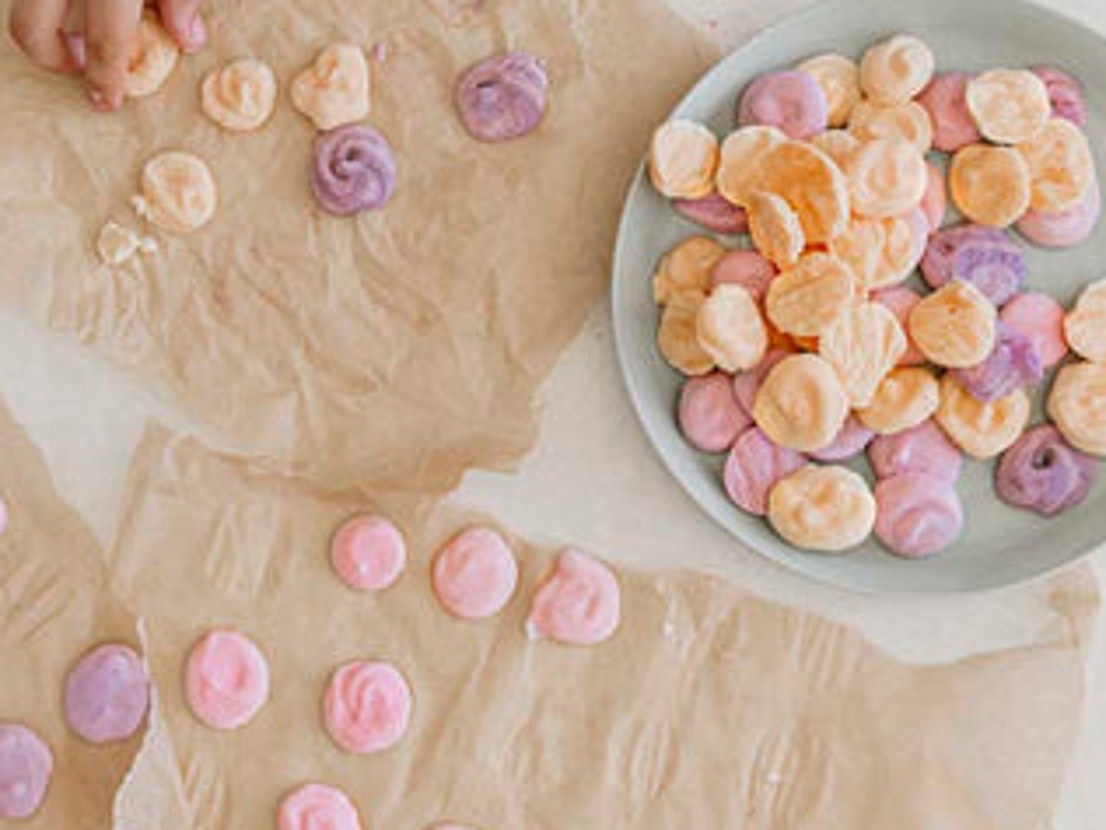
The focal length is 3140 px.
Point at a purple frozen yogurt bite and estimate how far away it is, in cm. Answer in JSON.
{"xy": [106, 695], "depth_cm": 98.8}
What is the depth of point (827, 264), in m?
0.964
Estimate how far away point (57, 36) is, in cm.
99.7
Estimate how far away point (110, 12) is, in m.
0.981
